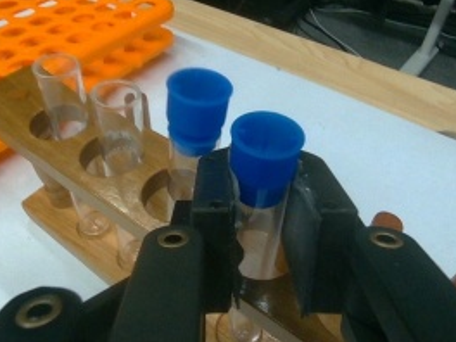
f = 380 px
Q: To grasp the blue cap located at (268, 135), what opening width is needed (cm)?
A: 1.3 centimetres.
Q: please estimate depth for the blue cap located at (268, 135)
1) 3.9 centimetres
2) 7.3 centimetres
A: 2)
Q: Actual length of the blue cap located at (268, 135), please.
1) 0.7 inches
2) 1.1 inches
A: 1)
